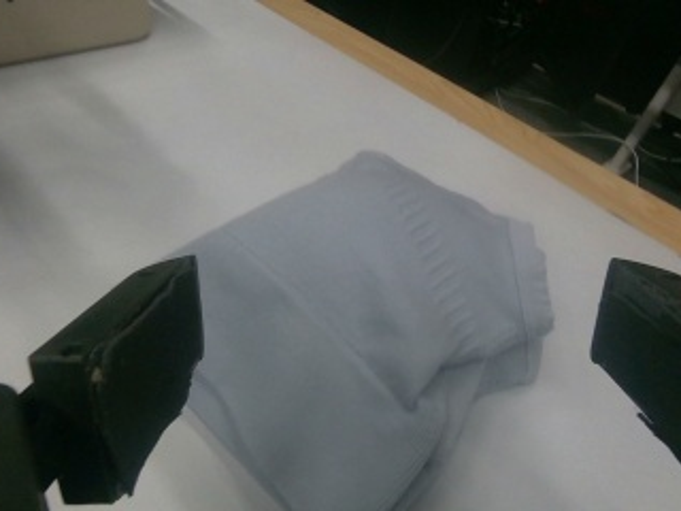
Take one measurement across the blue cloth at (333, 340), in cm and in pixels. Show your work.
Physical size ≈ 16.1 cm
Opposite edges: (228, 446), (472, 202)
Size in the image = √((472 - 228)² + (446 - 202)²) = 345 px
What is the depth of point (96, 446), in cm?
6.3
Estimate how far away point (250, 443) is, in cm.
17.6
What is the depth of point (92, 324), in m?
0.07
